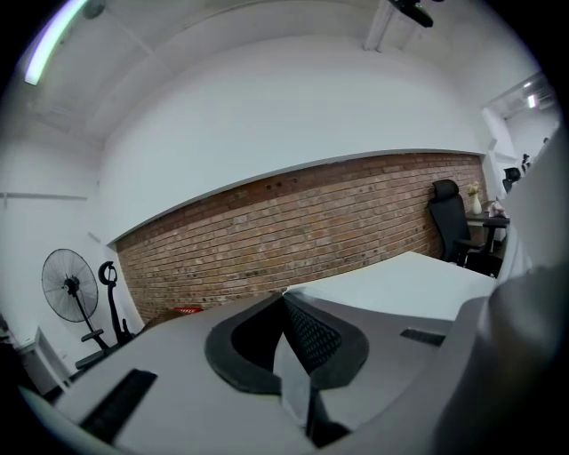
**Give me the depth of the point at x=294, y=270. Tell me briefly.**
95.3 centimetres.

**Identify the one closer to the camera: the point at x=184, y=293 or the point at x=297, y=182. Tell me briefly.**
The point at x=297, y=182, I think.

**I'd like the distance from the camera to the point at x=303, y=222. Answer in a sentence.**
It's about 92.7 centimetres away.

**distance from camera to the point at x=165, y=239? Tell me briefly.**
102.7 centimetres from the camera.

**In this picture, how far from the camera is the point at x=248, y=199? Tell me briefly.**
94.5 centimetres, roughly.

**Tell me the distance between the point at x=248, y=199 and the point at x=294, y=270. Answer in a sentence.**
I'd say 62.2 centimetres.

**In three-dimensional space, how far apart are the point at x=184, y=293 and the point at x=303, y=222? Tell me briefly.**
129.3 centimetres

